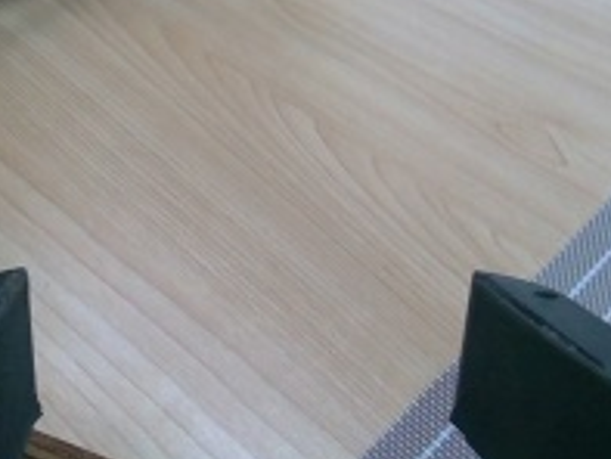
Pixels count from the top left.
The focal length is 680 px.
Pixel column 457, row 113 is at a depth of 29.9 centimetres.
Pixel column 94, row 26 sits deeper in the scene than pixel column 299, row 383, by 10.2 centimetres.
Along the camera's viewing axis, pixel column 240, row 327 is 22.3 centimetres out.
Pixel column 60, row 181 has a depth from the camera of 25.4 centimetres.
The camera sees pixel column 85, row 333 at a depth of 21.5 centimetres.
A straight line from pixel column 361, row 203 to pixel column 85, row 333 would be 11.3 centimetres long.
The range from the camera to pixel column 361, row 203 is 26.3 centimetres.
